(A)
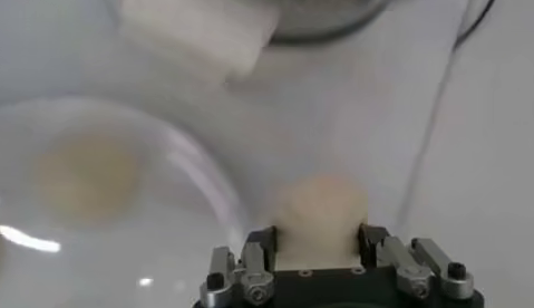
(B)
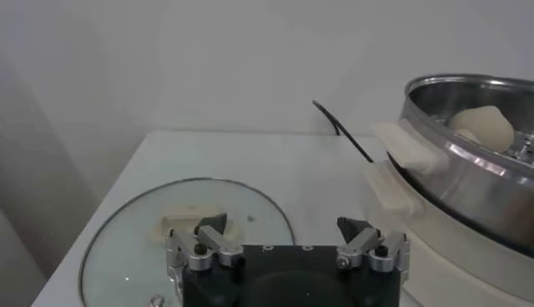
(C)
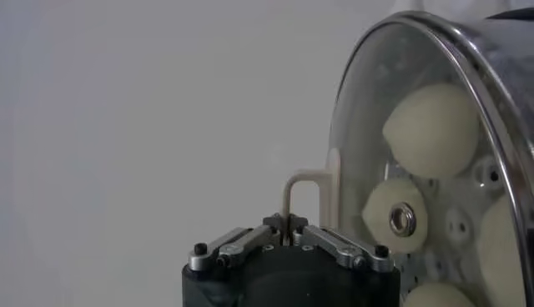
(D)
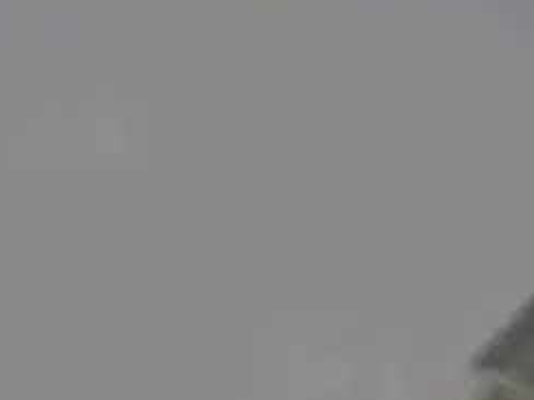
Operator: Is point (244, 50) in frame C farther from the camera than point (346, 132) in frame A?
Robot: Yes
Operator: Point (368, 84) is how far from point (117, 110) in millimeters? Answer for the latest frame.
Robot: Approximately 229 mm
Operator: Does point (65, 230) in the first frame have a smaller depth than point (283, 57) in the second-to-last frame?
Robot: Yes
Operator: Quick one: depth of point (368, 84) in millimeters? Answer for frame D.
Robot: Approximately 670 mm
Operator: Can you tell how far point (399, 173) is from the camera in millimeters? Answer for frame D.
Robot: Approximately 658 mm
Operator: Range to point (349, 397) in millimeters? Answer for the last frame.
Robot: Approximately 592 mm
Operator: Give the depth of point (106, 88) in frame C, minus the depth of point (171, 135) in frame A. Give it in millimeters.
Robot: 160 mm
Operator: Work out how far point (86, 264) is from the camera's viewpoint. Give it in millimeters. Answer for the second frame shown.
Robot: Approximately 348 mm
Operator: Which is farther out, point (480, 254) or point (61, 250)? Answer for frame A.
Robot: Point (480, 254)
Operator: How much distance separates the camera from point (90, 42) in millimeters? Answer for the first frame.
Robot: Approximately 377 mm
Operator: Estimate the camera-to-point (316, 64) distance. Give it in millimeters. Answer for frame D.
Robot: Approximately 659 mm
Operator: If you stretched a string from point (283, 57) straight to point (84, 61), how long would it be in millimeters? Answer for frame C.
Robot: Approximately 398 mm
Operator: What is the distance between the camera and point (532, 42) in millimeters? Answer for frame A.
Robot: Approximately 549 mm
